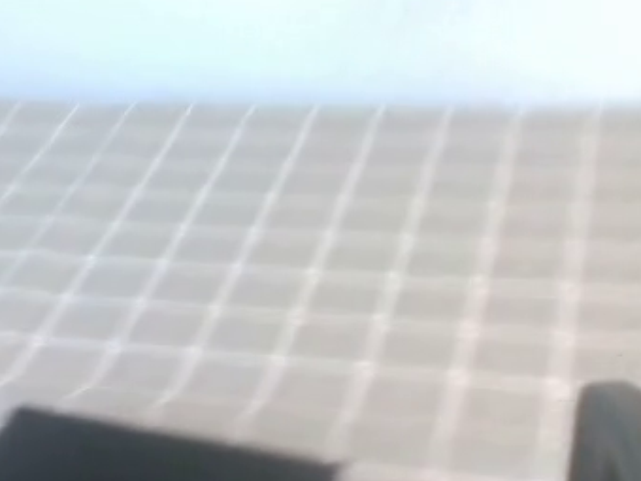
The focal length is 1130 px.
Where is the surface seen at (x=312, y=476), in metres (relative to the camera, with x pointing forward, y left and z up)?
(0.485, 0.004, -0.101)

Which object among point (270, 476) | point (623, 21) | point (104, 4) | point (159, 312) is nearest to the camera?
point (270, 476)

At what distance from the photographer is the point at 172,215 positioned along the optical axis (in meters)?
0.73

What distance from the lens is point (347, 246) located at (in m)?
0.69

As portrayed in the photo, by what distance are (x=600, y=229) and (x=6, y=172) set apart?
40.6cm

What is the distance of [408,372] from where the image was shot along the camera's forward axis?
1.938 feet

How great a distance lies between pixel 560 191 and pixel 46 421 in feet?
1.15

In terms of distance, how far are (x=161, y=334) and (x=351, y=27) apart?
28.2cm

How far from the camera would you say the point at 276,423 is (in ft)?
1.86

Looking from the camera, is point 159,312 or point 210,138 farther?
point 210,138

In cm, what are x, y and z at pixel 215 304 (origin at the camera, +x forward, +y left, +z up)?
(65.2, 6.0, -3.7)

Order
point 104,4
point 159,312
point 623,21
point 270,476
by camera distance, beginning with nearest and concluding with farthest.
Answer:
point 270,476 → point 159,312 → point 623,21 → point 104,4

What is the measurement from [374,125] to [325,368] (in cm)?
25.4

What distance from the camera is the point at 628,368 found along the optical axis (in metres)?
0.58

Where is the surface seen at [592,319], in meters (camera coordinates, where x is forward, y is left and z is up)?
(0.612, -0.142, -0.042)

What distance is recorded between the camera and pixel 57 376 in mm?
611

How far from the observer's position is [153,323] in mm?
642

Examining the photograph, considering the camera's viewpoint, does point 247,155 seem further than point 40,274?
Yes

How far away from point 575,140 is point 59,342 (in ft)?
1.17

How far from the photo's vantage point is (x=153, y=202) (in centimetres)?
74.8

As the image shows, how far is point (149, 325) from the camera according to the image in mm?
641

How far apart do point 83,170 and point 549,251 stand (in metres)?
0.33

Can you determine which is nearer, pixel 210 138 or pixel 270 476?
pixel 270 476
